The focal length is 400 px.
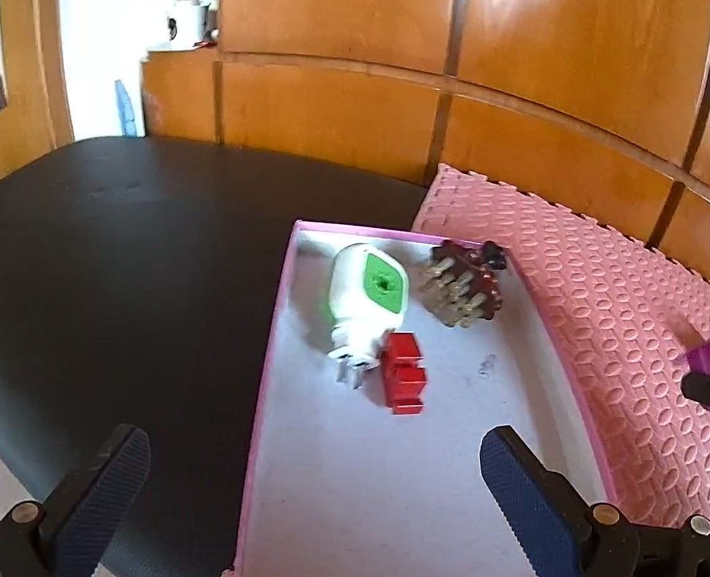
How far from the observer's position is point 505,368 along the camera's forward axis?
10.25 inches

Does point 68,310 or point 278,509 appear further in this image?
point 68,310

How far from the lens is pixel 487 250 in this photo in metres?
0.283

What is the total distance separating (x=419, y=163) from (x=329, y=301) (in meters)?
0.417

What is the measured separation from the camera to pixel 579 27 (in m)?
0.379

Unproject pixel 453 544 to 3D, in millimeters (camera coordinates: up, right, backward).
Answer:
(-125, 52, -163)

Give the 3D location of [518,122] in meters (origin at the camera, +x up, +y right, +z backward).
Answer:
(0.234, 0.234, -0.492)

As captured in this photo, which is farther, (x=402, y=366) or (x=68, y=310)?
(x=68, y=310)

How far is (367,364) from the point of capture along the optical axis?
0.758 ft

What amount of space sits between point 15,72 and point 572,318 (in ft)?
6.528

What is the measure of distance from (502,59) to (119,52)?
4.610 ft

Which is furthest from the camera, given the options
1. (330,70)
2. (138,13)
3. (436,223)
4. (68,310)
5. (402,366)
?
(138,13)

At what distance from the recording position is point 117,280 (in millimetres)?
335

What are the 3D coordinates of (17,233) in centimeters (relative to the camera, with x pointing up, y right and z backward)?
(8.3, -45.2, -38.9)

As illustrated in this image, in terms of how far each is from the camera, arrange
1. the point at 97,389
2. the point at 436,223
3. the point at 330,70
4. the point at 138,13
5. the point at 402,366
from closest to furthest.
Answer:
the point at 402,366 → the point at 97,389 → the point at 436,223 → the point at 330,70 → the point at 138,13

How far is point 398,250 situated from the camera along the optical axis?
0.328 metres

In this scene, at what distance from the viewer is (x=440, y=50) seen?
0.472m

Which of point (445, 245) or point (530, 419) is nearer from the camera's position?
point (530, 419)

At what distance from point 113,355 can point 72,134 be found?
1820 millimetres

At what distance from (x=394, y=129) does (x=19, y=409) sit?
1.894 feet

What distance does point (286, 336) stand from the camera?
9.89 inches

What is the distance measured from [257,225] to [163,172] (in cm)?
24.4

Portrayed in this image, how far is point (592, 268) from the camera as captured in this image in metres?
0.404
